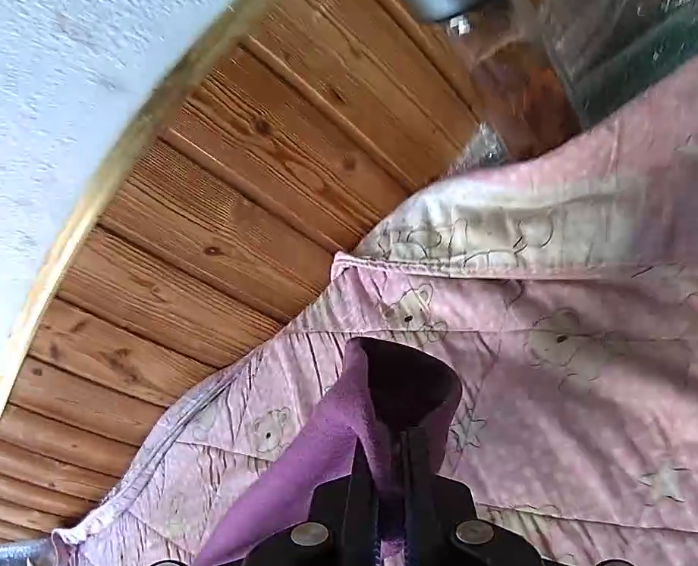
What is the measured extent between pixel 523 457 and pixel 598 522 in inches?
2.39

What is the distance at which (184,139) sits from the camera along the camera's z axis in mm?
354

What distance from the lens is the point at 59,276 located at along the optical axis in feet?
1.260

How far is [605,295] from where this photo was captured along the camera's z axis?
0.246 meters

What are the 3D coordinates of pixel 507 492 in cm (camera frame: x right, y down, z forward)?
(9.1, 12.0, 23.9)

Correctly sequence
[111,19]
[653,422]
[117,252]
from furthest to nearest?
[117,252] → [111,19] → [653,422]

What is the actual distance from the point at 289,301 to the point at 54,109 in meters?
0.297

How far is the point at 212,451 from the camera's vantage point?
429 millimetres

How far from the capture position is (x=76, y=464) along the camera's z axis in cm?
53.0

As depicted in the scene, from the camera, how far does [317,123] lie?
373mm

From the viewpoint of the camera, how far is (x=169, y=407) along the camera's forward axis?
0.511 meters

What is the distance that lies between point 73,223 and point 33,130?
99 mm

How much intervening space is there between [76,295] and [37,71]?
21.3cm

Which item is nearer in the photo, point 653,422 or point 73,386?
point 653,422

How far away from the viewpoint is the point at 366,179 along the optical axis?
41.3 centimetres

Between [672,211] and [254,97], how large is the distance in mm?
311

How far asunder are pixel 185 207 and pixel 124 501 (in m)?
0.407

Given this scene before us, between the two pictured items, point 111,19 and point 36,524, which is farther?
point 36,524

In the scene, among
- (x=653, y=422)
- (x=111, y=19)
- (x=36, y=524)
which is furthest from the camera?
(x=36, y=524)

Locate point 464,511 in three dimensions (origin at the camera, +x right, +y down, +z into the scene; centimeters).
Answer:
(2.3, 4.6, 8.3)

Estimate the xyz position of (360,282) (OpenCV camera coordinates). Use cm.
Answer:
(1.0, -0.1, 38.7)

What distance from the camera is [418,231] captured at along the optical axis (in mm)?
351

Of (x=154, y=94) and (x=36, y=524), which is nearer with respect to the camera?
(x=154, y=94)
